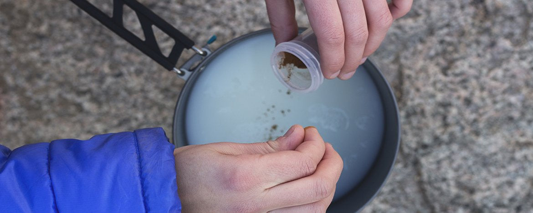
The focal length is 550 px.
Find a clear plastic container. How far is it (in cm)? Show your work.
Location: (298, 63)
Edge pixels: (296, 36), (300, 91)
Span in pixels = sqrt((300 - 296)^2 + (91 - 36)^2) = 55 px
Physical span: about 3.9 cm
Distance = focal length * physical span / span in pixels = 550 * 3.9 / 55 = 39.0 cm
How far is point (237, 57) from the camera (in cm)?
42.8
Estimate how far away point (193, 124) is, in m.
0.43
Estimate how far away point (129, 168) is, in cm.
32.1
